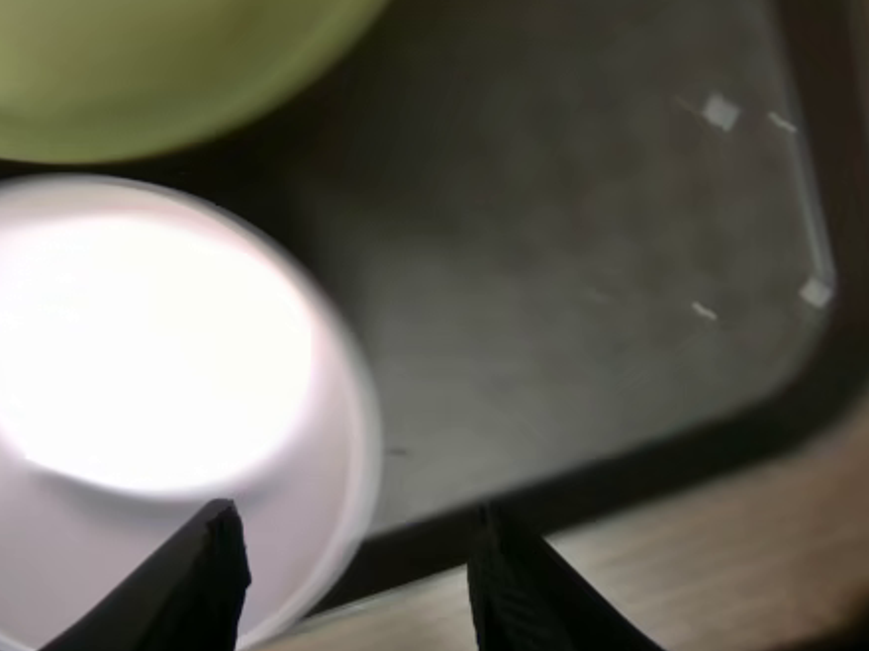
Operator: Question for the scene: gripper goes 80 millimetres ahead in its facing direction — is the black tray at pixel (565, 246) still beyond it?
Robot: Yes
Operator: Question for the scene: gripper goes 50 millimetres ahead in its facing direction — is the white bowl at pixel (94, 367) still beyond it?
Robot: Yes
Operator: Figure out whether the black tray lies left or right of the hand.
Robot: Right
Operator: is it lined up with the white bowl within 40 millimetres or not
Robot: No
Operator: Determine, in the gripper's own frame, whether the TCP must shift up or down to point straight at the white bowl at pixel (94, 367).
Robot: Down
